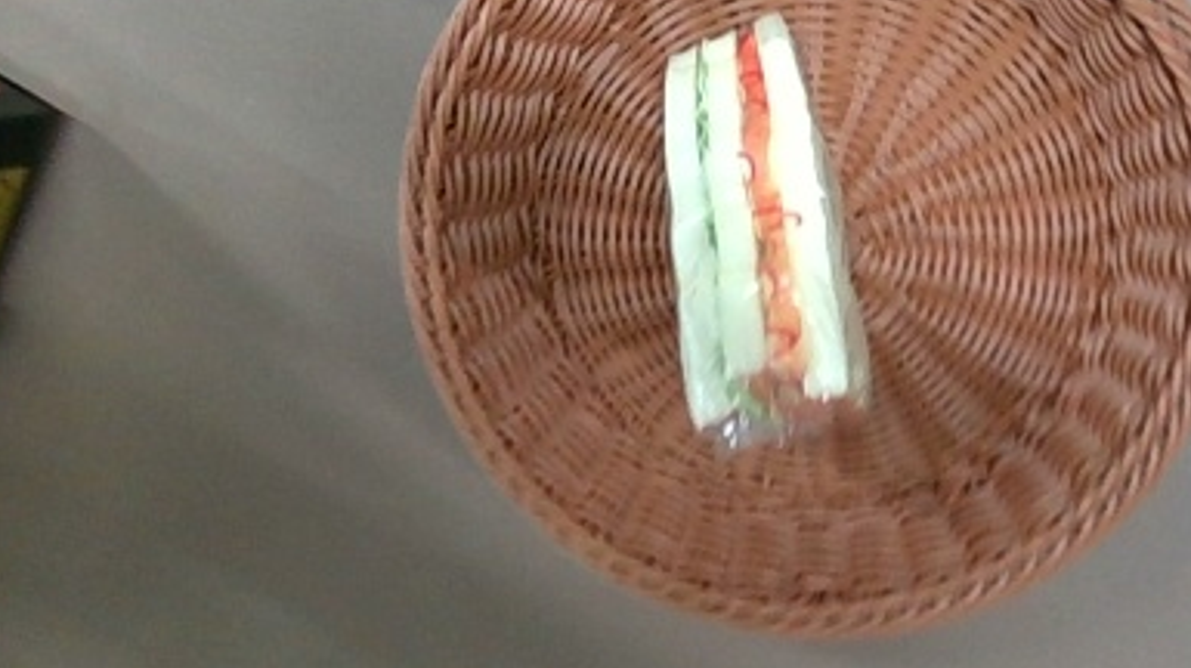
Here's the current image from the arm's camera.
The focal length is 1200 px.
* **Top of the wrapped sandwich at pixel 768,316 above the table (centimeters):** 12.8
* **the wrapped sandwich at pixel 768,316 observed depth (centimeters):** 36.2
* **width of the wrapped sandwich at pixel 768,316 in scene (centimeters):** 5.3
